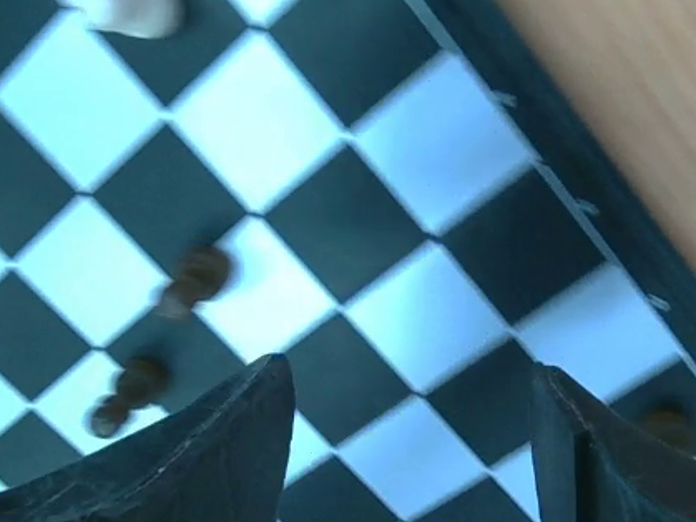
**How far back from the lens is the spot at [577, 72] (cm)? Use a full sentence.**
The spot at [577, 72] appears at a camera distance of 19.5 cm.

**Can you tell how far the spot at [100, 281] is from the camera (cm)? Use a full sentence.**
The camera is separated from the spot at [100, 281] by 22.5 cm.

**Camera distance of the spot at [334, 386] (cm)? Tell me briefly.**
The spot at [334, 386] sits 22.2 cm from the camera.

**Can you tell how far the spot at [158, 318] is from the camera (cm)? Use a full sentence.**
From the look of it, the spot at [158, 318] is 22.5 cm from the camera.

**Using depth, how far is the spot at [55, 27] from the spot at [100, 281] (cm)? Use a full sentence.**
distance from the spot at [55, 27] to the spot at [100, 281] is roughly 7.2 cm

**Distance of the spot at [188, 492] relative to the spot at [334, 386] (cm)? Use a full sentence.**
The spot at [334, 386] and the spot at [188, 492] sit about 13.5 cm from each other.

